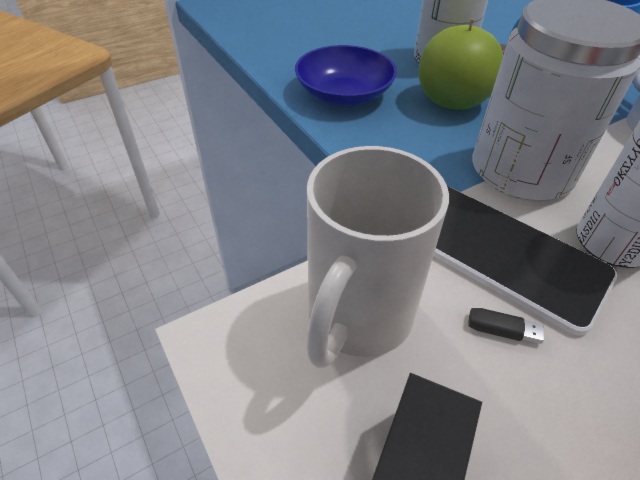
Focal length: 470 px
far object point (329, 52) vs point (81, 345) - point (81, 345)
the phone seen at (524, 264) depth estimate - 325 millimetres
the plug seen at (505, 325) distance from the mug seen at (375, 263) - 121 millimetres
range to the plug seen at (505, 325) - 290 millimetres
